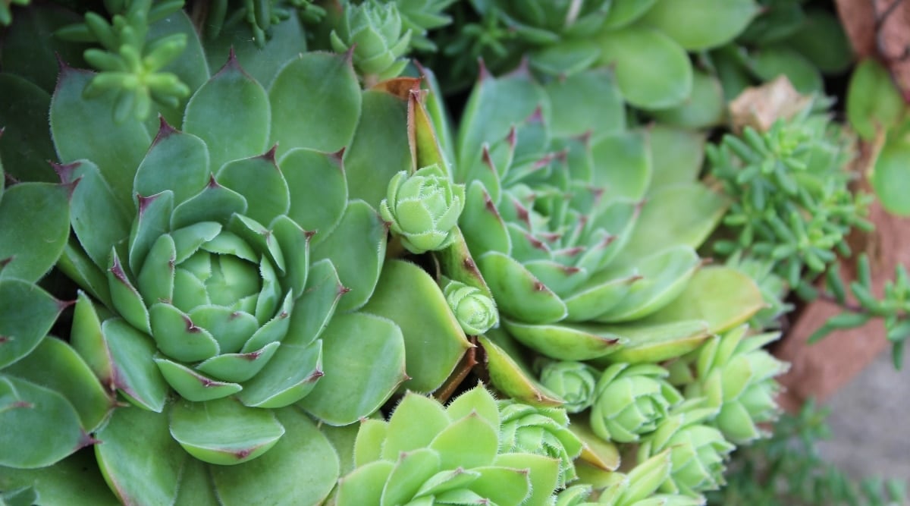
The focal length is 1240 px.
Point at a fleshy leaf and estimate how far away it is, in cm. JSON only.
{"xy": [97, 133], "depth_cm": 28.1}
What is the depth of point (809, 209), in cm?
34.6
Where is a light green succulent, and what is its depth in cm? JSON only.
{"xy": [576, 221], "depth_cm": 33.1}
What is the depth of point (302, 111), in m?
0.297
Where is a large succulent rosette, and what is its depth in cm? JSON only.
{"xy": [233, 278], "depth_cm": 28.2}
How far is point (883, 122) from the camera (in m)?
0.386
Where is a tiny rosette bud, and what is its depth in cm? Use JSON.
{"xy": [632, 401], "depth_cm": 30.4}
